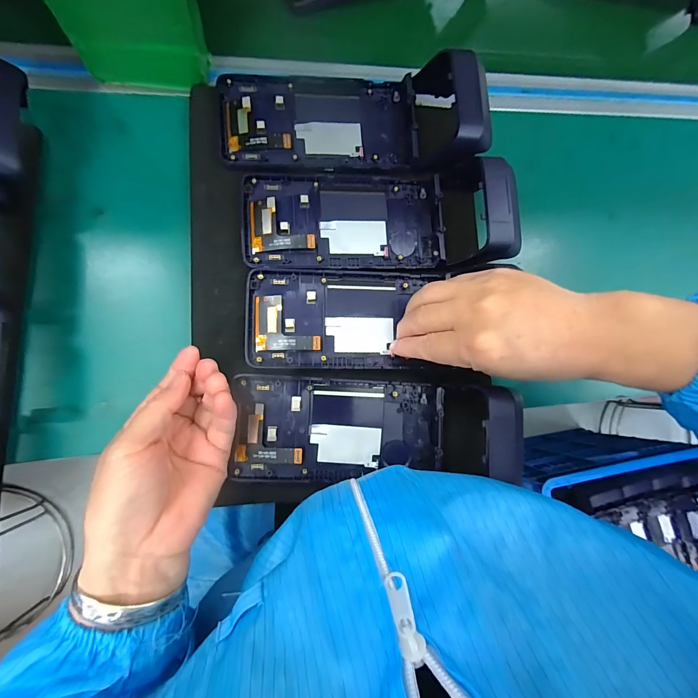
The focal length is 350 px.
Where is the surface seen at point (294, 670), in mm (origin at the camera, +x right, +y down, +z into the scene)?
(-24, 143, 151)

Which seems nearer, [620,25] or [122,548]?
[122,548]

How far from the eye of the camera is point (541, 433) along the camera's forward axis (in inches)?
46.66

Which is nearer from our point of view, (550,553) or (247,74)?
(550,553)

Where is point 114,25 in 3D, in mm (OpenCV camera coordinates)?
(-168, -231, 258)

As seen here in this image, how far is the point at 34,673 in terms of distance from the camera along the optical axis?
0.18 m

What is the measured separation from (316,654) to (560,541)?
0.13 metres

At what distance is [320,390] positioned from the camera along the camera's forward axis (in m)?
0.28

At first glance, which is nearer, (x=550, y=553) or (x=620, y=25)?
(x=550, y=553)

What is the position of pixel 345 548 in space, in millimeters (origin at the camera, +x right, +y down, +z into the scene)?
(-1, 107, 183)

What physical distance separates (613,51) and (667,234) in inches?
9.15

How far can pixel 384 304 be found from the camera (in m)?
0.29

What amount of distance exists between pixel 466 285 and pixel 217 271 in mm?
194

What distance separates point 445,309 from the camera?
0.22m

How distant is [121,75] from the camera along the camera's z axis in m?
0.29

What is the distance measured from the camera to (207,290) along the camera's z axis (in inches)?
11.16

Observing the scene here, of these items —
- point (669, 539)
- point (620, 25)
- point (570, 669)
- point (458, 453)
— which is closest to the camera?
point (570, 669)

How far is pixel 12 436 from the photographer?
26.1cm

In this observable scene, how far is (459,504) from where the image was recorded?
19.1cm

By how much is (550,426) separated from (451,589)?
120.4 cm

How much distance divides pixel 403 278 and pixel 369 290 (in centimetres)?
3.1

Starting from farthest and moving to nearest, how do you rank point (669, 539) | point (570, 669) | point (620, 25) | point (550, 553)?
point (669, 539) → point (620, 25) → point (550, 553) → point (570, 669)

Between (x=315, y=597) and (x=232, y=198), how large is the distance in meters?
0.29
